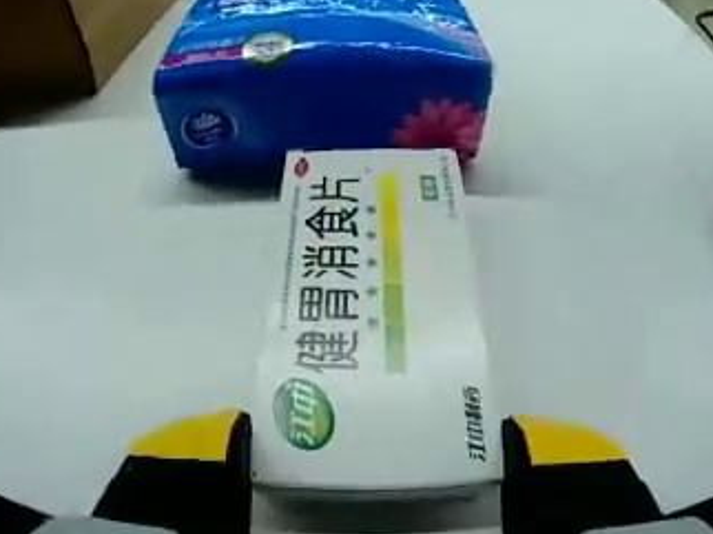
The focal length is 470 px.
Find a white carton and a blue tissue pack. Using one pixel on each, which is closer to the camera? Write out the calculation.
White carton: at (375, 402), depth ≈ 10.0 cm
Blue tissue pack: at (331, 40), depth ≈ 16.8 cm
Comparison: 10.0 < 16.8
Answer: white carton
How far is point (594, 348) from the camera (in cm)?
14.9
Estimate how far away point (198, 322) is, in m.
0.159
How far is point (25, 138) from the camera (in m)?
0.234
